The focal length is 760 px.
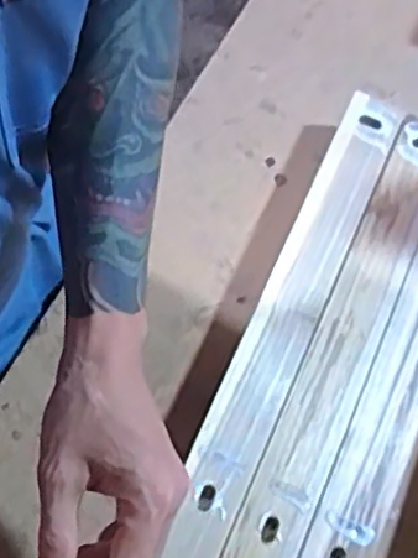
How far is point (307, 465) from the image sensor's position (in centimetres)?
51.3

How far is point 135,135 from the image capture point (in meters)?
0.406

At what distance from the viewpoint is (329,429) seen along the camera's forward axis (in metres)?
0.528

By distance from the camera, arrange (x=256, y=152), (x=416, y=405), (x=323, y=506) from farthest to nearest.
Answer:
1. (x=256, y=152)
2. (x=416, y=405)
3. (x=323, y=506)

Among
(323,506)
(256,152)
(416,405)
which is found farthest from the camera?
(256,152)

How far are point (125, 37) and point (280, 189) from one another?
0.300 metres

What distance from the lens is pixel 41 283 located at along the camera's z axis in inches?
23.24

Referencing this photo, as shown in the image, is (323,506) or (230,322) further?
(230,322)

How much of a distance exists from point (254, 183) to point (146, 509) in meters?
0.373

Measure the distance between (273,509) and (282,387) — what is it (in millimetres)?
87

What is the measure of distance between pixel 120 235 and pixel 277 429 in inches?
8.00

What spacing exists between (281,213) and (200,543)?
11.91 inches

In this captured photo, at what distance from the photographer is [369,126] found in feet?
2.162

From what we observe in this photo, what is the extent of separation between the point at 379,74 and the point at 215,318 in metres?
0.289

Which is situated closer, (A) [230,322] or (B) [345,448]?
(B) [345,448]

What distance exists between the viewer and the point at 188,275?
0.618m

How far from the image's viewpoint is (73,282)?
40.6cm

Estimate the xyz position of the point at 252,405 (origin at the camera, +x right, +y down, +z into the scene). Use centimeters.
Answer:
(3.0, 8.9, 52.9)

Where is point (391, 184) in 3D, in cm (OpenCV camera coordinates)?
(14.2, -7.0, 63.6)

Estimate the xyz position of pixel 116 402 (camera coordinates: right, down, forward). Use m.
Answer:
(-0.047, 0.063, 0.378)

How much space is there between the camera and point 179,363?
590 mm

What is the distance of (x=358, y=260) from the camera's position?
0.594 meters

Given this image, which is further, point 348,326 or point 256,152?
point 256,152
